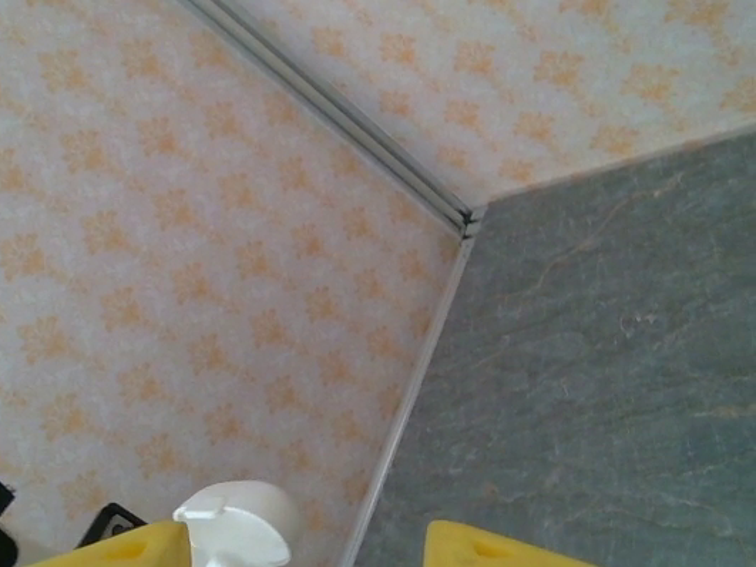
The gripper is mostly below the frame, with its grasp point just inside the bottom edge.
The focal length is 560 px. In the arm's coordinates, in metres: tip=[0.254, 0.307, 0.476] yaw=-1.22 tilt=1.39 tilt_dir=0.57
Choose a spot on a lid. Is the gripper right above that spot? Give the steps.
Lid: pixel (248, 519)
Going straight down, the gripper lands: right of the picture
Gap right in the picture ≈ -0.040 m
Gap up in the picture ≈ 0.027 m
Picture right, in the arm's axes = (cos(yaw), sin(yaw)) = (cos(-1.22), sin(-1.22)) = (0.344, -0.939)
Picture up, in the arm's axes = (-sin(yaw), cos(yaw)) = (0.939, 0.344)
Move = gap right × picture right + gap up × picture up = -0.040 × (0.344, -0.939) + 0.027 × (0.939, 0.344) = (0.012, 0.047) m
Target = tip + move = (0.254, 0.307) + (0.012, 0.047) = (0.266, 0.354) m
Length of the move = √(0.012² + 0.047²) = 0.049 m
Lined up (within 0.02 m)? 0.049 ≥ 0.02, so no
